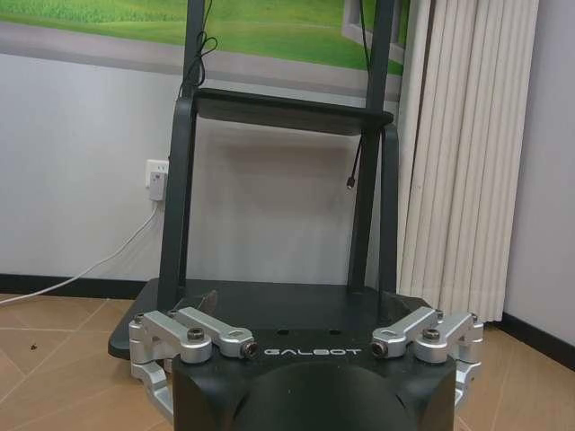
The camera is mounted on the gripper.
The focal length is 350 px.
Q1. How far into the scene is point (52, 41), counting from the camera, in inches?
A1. roughly 38.9 inches

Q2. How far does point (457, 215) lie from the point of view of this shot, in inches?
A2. roughly 41.3 inches

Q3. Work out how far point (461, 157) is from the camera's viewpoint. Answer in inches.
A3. roughly 40.7 inches

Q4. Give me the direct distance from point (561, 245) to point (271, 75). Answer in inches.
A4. roughly 37.5 inches

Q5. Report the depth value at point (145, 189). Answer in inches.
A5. roughly 41.9 inches

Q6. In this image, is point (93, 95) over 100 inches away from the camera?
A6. no

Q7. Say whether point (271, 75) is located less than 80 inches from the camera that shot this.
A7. yes

